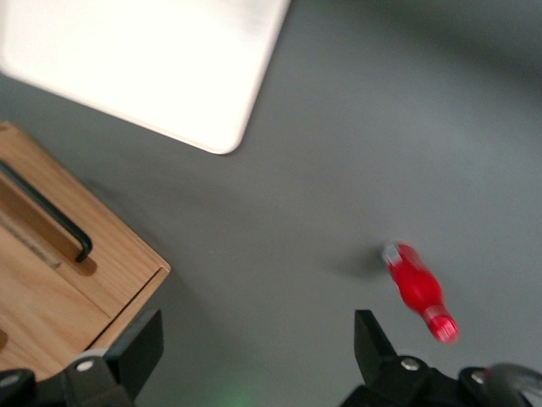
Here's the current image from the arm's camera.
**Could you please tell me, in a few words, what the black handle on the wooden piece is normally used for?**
Pulling it open.

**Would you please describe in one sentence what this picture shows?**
Seen from above, a grey surface holds a small red bottle-shaped object, a wooden box-like piece with a black handle and a white panel with rounded corners, with black gripper fingers at the bottom edge.

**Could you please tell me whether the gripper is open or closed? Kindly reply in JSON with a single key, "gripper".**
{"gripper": "open"}

**Please estimate how far the red bottle at column 417, row 289 lies ahead of the gripper tips along its pointing axis. [metres]**
0.242 metres ahead.

